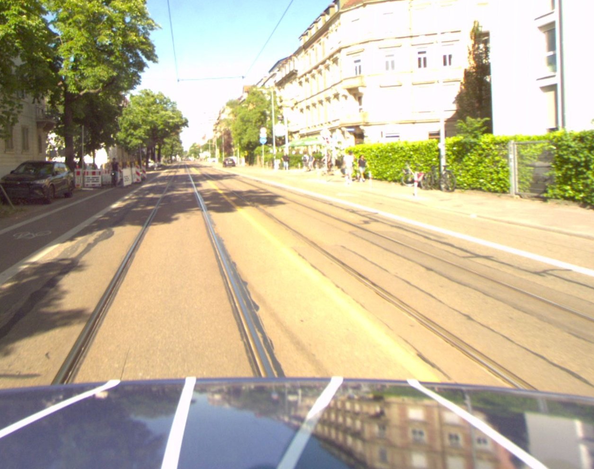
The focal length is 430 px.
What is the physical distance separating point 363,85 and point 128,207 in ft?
107

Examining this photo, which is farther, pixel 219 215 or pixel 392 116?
pixel 392 116

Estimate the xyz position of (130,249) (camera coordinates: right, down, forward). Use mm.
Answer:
(-3062, 318, 7647)

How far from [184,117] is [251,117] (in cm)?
1093

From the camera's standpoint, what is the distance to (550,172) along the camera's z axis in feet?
44.0

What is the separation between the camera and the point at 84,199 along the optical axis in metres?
17.2

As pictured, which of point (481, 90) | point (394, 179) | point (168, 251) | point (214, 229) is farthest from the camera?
point (481, 90)

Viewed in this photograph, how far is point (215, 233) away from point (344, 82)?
36497mm

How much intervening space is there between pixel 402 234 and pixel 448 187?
9409 millimetres

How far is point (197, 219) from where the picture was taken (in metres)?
10.9

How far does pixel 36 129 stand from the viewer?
24.8m

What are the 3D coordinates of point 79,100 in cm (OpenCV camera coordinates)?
(-1087, -656, 1931)

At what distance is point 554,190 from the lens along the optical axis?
13.8m

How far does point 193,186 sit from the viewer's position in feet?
78.5

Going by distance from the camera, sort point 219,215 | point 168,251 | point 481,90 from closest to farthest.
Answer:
1. point 168,251
2. point 219,215
3. point 481,90

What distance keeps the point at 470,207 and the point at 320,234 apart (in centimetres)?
656

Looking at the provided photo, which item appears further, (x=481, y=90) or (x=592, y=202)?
(x=481, y=90)

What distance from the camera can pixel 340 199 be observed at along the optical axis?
50.9ft

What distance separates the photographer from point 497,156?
15697mm

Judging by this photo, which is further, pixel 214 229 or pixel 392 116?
pixel 392 116

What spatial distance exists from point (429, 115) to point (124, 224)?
3608 cm

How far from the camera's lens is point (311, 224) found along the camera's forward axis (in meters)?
10.1

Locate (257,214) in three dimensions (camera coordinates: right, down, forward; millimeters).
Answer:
(-1099, -517, 11600)
